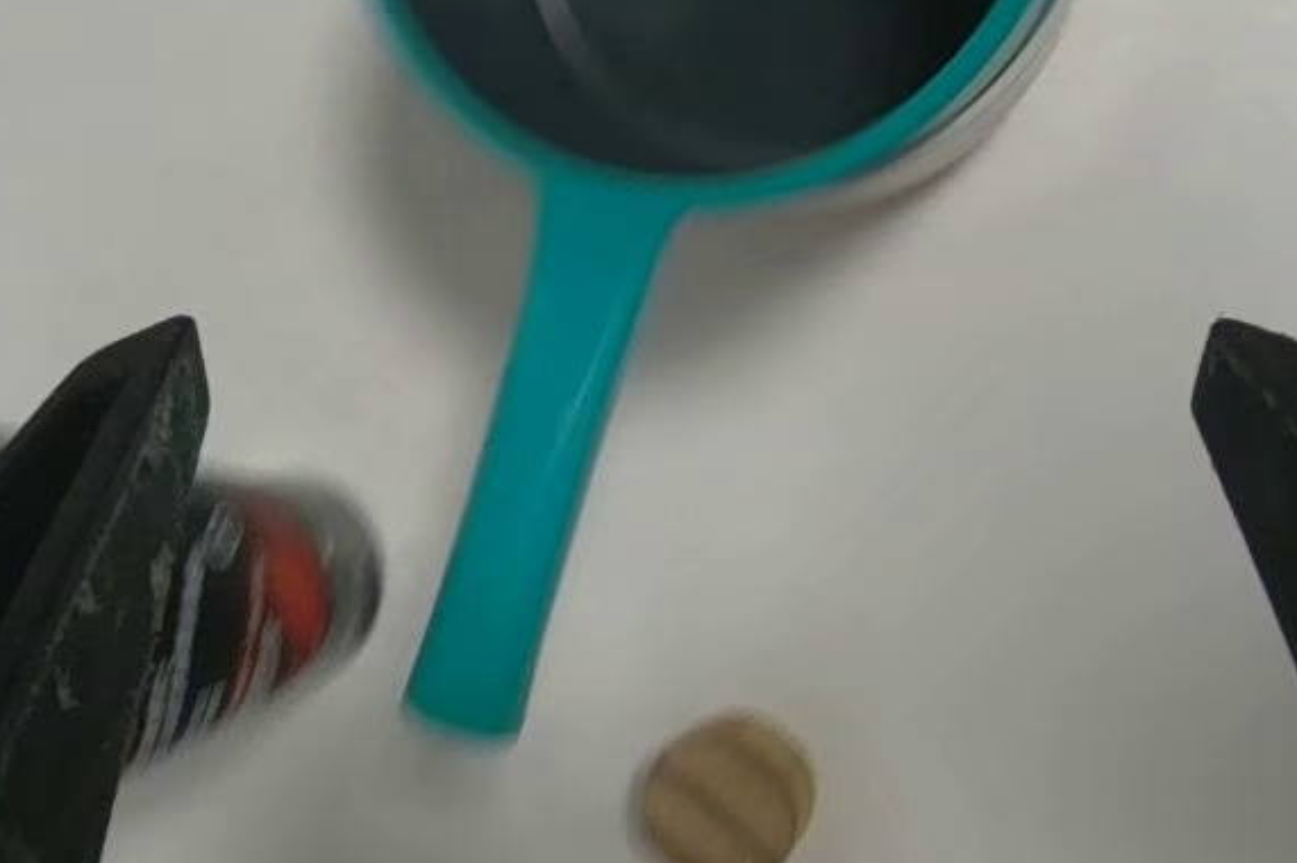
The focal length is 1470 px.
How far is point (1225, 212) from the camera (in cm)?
28.2
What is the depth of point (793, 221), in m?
0.311
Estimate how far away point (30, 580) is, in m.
0.088
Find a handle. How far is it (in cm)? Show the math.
Location: (605, 221)
Edges: (445, 729), (614, 187)
Size in the image = √((614 - 445)² + (729 - 187)²) = 568 px
Physical size ≈ 8.8 cm
Depth = focal length × physical size / size in the image = 1470 × 8.8 / 568 = 22.8 cm
